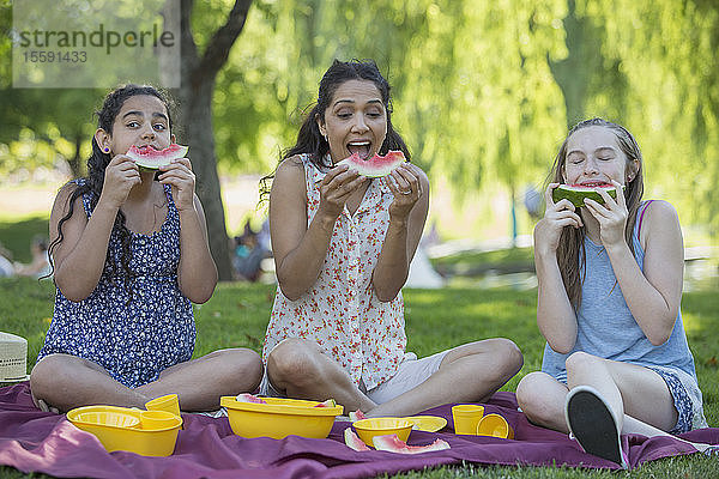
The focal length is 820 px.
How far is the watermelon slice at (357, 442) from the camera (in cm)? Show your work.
Edges: (346, 428), (369, 450)
True span ≈ 11.6 cm
Apparent span = √((369 − 346)² + (450 − 428)²) = 32 px
Distance from the camera = focal length × true span / apparent span = 820 × 11.6 / 32 = 297.2 cm
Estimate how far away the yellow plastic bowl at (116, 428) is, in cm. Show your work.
Edges: (66, 417), (181, 429)
True span ≈ 38.8 cm
Apparent span = √((181 − 66)² + (429 − 417)²) = 116 px
Distance from the camera = focal length × true span / apparent span = 820 × 38.8 / 116 = 274.3 cm
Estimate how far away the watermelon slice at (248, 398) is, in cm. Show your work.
Edges: (235, 398), (265, 401)
True span ≈ 11.5 cm
Apparent span = √((265 − 235)² + (401 − 398)²) = 30 px
Distance from the camera = focal length × true span / apparent span = 820 × 11.5 / 30 = 314.3 cm
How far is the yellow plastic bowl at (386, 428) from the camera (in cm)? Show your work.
Edges: (355, 432), (413, 425)
True span ≈ 21.7 cm
Apparent span = √((413 − 355)² + (432 − 425)²) = 58 px
Distance from the camera = focal length × true span / apparent span = 820 × 21.7 / 58 = 306.8 cm
